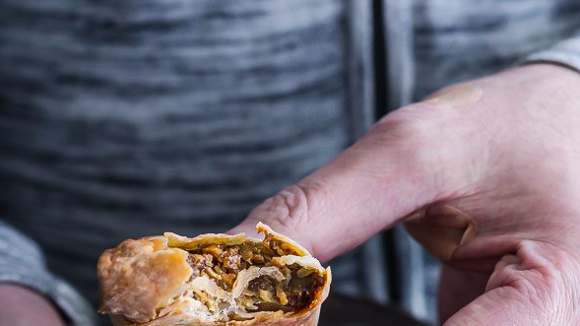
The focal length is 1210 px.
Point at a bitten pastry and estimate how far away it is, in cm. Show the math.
Position in the image: (208, 293)
Endpoints: (101, 300), (330, 283)
Span in the image = sqrt((330 - 101)^2 + (300 - 283)^2) = 230 px
True span: about 6.2 cm
Depth = focal length * true span / span in the image = 1210 * 6.2 / 230 = 32.6 cm
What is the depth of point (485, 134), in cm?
36.6
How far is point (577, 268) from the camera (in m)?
0.335
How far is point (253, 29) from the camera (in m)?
0.450
